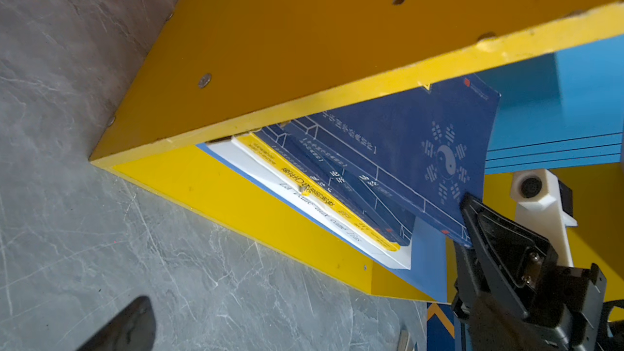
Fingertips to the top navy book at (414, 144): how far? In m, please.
0.157

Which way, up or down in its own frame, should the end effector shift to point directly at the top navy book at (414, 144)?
down

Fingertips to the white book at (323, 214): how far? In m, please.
0.173

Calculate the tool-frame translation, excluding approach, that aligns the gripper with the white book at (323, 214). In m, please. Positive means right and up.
0.010, -0.090

